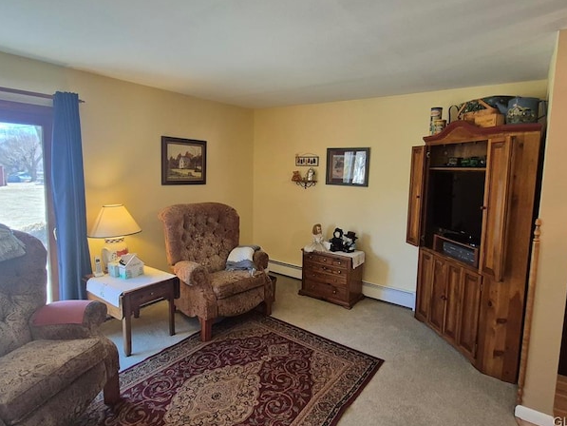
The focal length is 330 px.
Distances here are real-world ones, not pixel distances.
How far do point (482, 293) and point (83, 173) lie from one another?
3.60 metres

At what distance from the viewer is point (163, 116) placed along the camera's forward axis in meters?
3.78

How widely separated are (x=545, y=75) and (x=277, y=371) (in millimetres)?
3390

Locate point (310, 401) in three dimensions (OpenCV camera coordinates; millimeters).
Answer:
(183, 1293, 2277)

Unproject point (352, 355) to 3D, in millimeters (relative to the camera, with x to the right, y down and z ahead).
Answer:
(598, 1222, 2846)

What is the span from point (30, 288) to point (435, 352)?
126 inches

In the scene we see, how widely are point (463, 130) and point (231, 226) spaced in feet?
8.51

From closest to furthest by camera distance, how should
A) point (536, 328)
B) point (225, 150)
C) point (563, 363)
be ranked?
point (536, 328)
point (563, 363)
point (225, 150)

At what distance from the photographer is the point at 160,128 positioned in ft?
12.4

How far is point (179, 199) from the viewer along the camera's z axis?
4.07 metres

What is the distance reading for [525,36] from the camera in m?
2.05

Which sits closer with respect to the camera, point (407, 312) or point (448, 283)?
point (448, 283)

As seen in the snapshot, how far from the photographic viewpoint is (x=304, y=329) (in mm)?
3280

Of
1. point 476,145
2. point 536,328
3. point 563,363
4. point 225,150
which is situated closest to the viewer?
point 536,328

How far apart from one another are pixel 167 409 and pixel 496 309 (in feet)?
8.13

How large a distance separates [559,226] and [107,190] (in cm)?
375

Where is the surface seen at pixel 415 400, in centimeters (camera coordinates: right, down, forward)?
(92, 131, 231)

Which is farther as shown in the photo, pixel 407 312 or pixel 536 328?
pixel 407 312

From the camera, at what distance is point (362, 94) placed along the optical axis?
147 inches

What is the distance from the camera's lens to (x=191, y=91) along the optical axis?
3809 millimetres

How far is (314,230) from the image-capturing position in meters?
4.15

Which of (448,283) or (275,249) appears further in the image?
(275,249)

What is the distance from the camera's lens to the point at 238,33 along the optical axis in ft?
6.85
